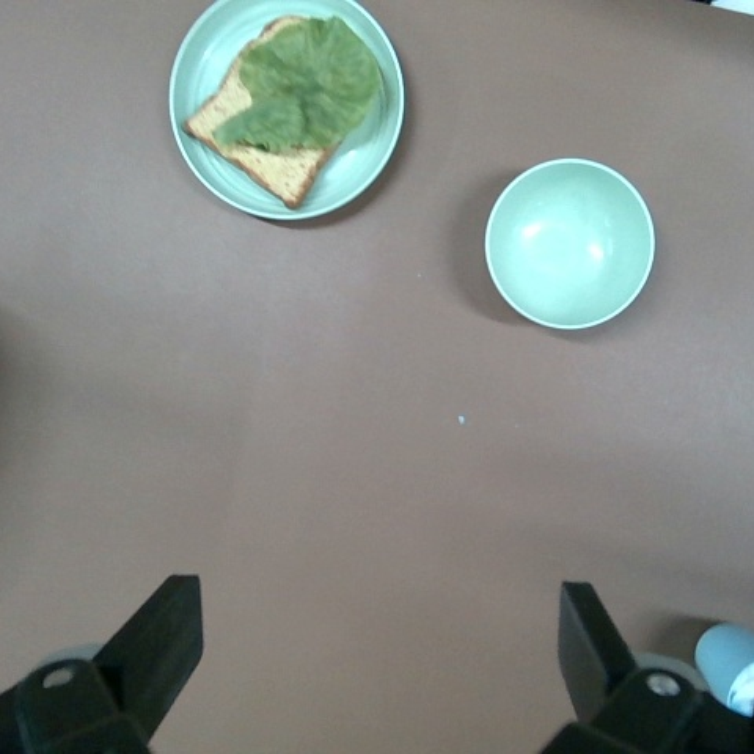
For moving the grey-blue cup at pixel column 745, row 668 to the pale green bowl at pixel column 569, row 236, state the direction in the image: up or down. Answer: up
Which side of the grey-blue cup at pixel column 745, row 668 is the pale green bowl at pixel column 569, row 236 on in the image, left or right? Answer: left
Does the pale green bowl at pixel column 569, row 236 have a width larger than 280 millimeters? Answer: no
